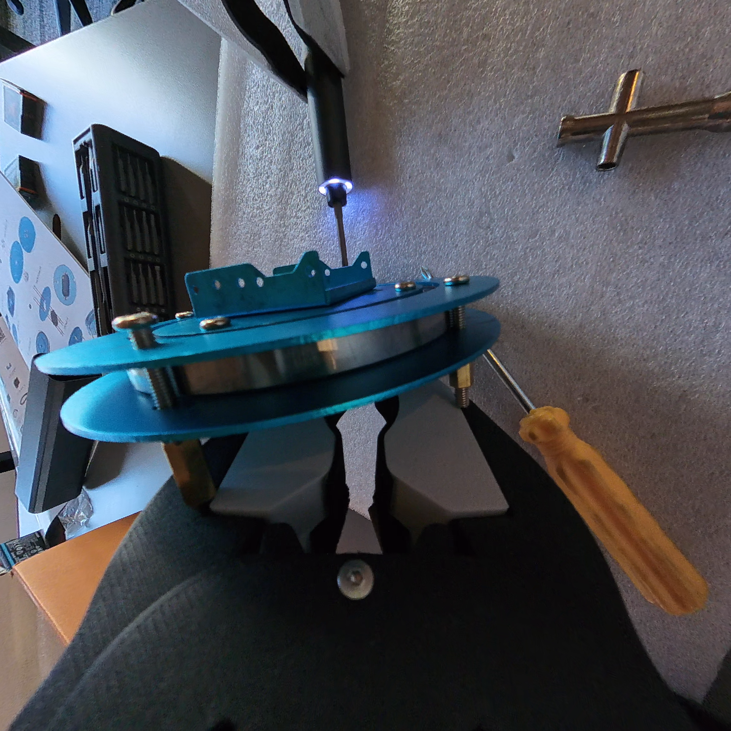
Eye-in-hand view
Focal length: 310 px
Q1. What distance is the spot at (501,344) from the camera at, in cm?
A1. 12.6 cm

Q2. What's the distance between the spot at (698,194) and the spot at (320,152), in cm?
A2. 13.8 cm

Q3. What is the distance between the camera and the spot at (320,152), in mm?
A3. 139 mm

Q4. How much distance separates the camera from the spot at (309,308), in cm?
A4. 7.7 cm

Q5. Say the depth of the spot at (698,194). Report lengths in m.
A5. 0.094 m

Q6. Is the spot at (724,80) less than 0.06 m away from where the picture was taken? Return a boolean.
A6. false

